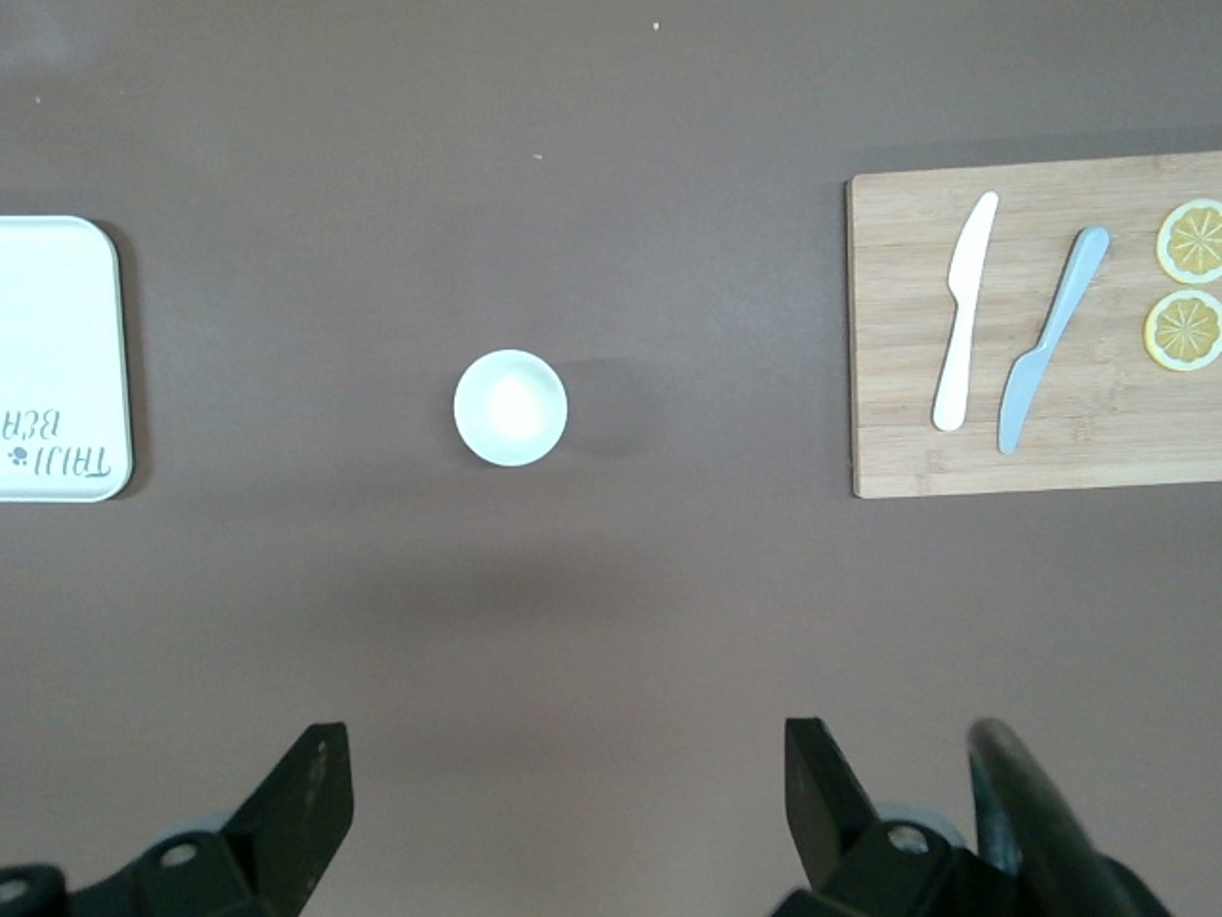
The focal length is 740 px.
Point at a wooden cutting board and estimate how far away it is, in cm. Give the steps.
Pixel: (1114, 419)
Edges: (1030, 165), (1045, 487)
Span in pixels = sqrt((1045 - 1030)**2 + (487 - 165)**2) = 322 px
True span ~ 23.8 cm
Distance from the camera = focal length * true span / span in pixels = 740 * 23.8 / 322 = 54.7 cm
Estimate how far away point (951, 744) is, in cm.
59.3
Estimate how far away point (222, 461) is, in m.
0.585
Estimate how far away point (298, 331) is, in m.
0.572
